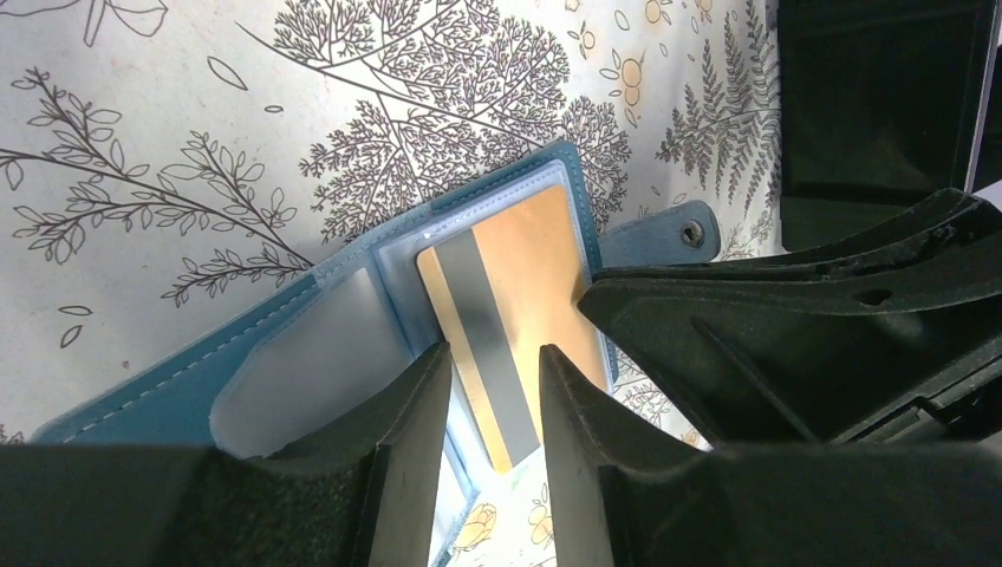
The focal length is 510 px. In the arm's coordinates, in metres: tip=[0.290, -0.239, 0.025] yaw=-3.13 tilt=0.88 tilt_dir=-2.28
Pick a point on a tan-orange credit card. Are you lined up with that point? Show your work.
Tan-orange credit card: pixel (502, 274)
Spot straight below the gripper: (487, 348)
Gap right in the picture: about 0.006 m
Gap up in the picture: about 0.022 m
Picture right, in the arm's axes = (cos(yaw), sin(yaw)) = (cos(-3.13), sin(-3.13)) = (-1.000, -0.012)
Picture up, in the arm's axes = (-sin(yaw), cos(yaw)) = (0.012, -1.000)
Move = gap right * picture right + gap up * picture up = 0.006 * (-1.000, -0.012) + 0.022 * (0.012, -1.000) = (-0.006, -0.022) m
New position = tip + move = (0.290, -0.239) + (-0.006, -0.022) = (0.284, -0.261) m
Distance to move = sqrt((-0.006)^2 + (-0.022)^2) = 0.023 m
Lined up (within 0.02 m)? 0.023 >= 0.02, so no
